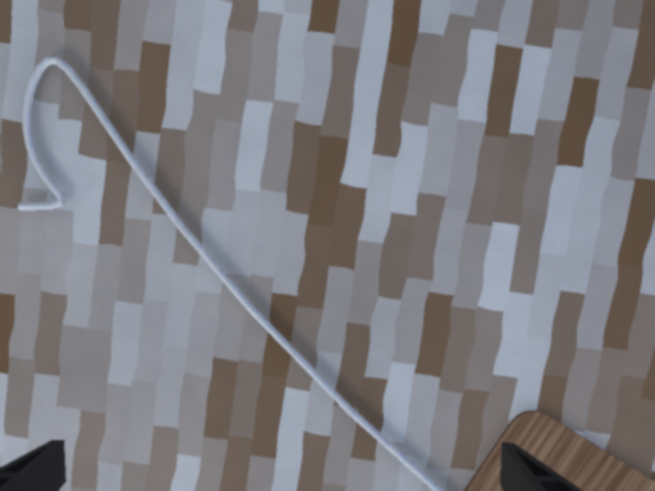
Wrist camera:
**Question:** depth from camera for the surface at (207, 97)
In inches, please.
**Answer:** Around 8.6 inches.

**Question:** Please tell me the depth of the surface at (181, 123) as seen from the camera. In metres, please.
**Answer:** 0.221 metres or so.

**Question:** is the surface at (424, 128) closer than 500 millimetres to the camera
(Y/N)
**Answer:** Y

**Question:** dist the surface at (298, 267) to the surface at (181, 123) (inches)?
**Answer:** Around 2.9 inches.

